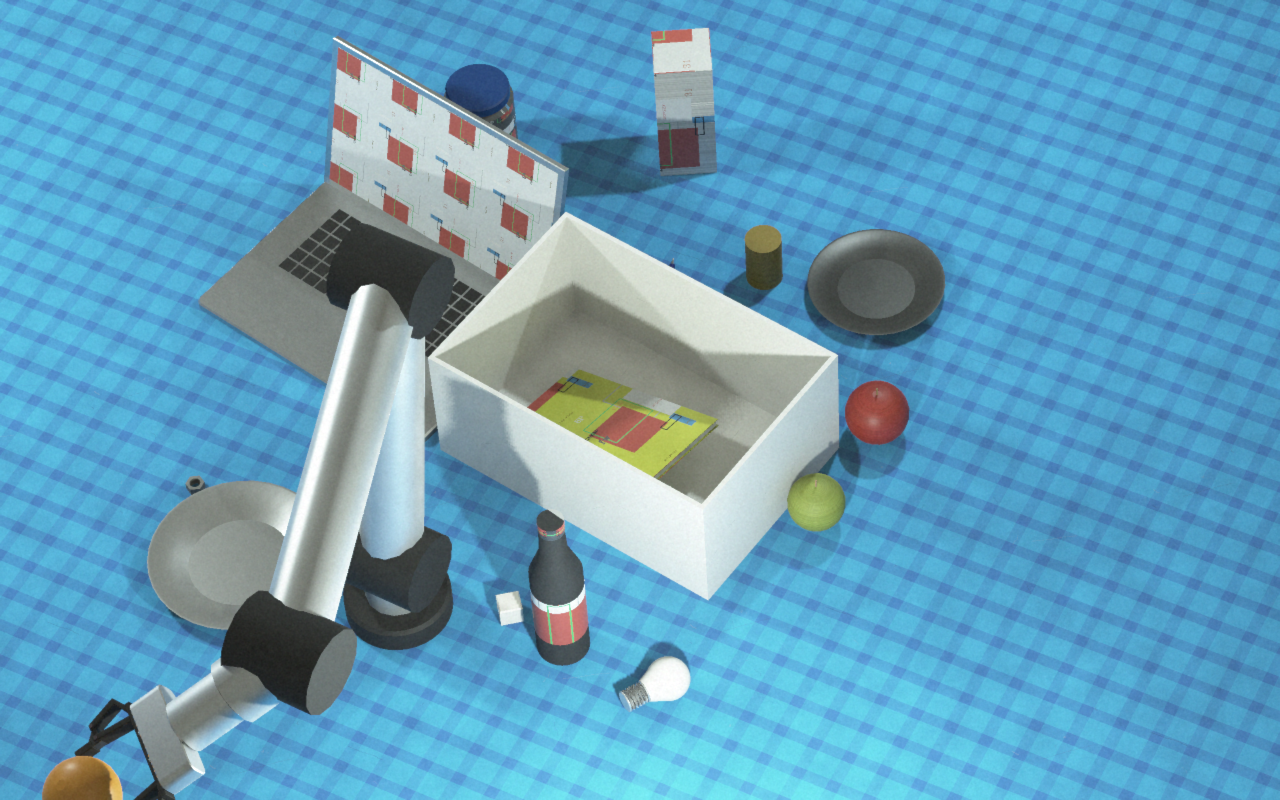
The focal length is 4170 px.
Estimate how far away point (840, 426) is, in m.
4.812
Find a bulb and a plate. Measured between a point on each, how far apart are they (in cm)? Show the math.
Bulb: pixel (658, 684), depth ≈ 455.3 cm
Plate: pixel (876, 282), depth ≈ 493.7 cm
Offset in the image plane ≈ 52.0 cm
Depth offset = 493.7 - 455.3 = 38.4 cm
Distance = √(offset in the image plane² + depth offset²) = √(52.0² + 38.4²) = 64.6 cm
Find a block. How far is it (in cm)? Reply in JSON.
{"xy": [509, 608], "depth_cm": 464.2}
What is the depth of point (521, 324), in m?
4.833
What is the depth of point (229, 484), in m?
4.777
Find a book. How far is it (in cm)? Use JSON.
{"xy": [624, 420], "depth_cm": 476.9}
